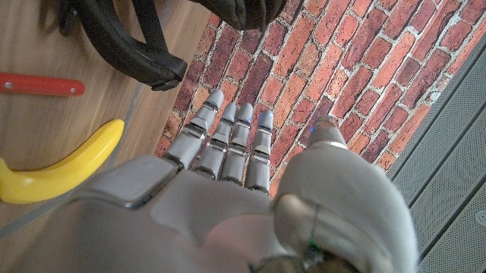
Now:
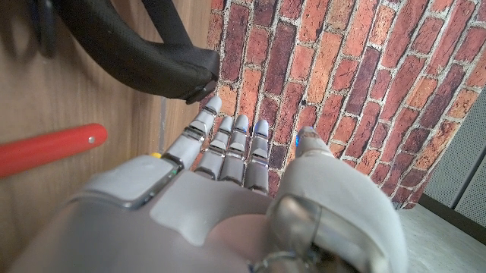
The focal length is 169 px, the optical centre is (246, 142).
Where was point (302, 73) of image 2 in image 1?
[270, 99]
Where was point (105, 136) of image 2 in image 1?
[83, 92]
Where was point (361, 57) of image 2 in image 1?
[318, 102]
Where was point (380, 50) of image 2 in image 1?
[332, 101]
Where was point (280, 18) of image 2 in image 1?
[262, 50]
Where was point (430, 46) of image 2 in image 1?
[368, 111]
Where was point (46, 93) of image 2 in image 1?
[52, 52]
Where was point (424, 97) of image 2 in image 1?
[359, 148]
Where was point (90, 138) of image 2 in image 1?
[72, 89]
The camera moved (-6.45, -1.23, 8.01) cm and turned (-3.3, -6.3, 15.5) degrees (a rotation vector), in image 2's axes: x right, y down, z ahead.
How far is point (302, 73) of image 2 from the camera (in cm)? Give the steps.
Match in image 1: (270, 99)
Lens distortion: small, but non-square pixels can throw off triangulation
Estimated depth ≈ 52.2 cm
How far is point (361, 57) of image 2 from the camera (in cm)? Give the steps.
Match in image 1: (318, 102)
Lens distortion: small, but non-square pixels can throw off triangulation
Estimated depth ≈ 50.9 cm
